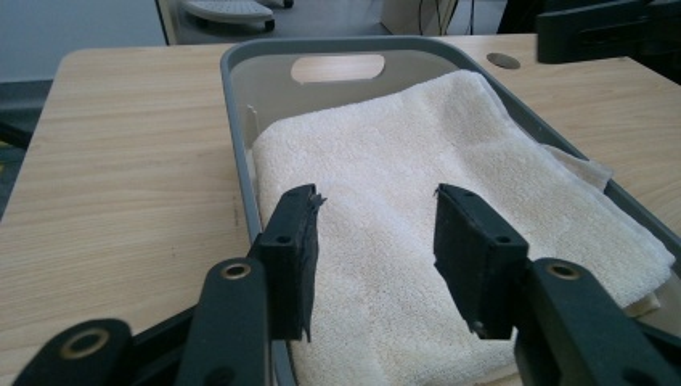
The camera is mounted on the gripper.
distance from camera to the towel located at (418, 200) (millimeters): 205
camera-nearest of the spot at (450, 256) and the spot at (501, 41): spot at (450, 256)
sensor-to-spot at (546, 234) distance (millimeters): 184
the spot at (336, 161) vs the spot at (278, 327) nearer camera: spot at (278, 327)
